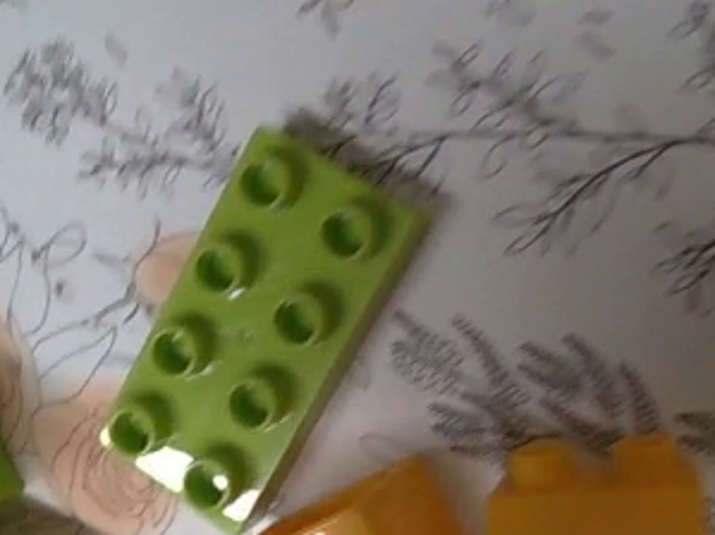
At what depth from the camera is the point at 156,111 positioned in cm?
17.2

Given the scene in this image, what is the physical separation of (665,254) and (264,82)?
7.4 cm

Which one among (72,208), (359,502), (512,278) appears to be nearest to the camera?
(359,502)

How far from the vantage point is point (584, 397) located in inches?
5.86

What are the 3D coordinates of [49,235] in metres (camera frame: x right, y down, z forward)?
(-0.058, -0.006, 0.180)

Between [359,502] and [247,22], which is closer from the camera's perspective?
[359,502]

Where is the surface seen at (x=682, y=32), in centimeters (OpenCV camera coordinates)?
(5.1, -3.7, 14.3)

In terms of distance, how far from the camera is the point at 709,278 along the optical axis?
142mm

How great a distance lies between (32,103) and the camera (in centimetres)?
18.1

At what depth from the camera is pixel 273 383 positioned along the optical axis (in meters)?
0.153

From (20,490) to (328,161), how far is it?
88mm

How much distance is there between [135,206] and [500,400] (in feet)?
0.247

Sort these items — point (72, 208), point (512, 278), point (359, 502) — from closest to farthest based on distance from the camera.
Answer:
point (359, 502), point (512, 278), point (72, 208)

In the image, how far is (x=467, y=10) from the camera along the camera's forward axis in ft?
0.504

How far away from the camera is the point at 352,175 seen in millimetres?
154

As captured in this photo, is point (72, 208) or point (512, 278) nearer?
point (512, 278)

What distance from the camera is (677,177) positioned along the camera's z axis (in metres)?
0.143

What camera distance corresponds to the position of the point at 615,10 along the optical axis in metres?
0.146

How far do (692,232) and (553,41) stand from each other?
1.48 inches

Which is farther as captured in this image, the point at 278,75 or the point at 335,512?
the point at 278,75

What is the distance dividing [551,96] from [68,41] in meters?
0.091

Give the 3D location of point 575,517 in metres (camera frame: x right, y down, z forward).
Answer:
(0.031, 0.036, 0.132)

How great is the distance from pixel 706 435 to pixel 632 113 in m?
0.052
